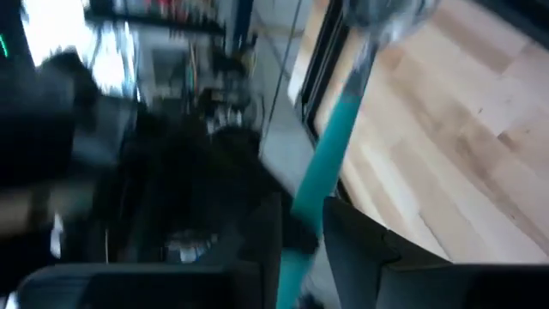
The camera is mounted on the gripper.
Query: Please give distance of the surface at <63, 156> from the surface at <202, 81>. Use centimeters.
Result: 441.7
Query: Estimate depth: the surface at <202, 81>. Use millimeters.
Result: 4227
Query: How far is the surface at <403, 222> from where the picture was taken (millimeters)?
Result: 415
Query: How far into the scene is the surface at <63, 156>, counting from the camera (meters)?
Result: 0.100
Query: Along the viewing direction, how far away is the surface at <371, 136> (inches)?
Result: 18.7
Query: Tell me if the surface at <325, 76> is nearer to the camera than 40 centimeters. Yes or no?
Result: no
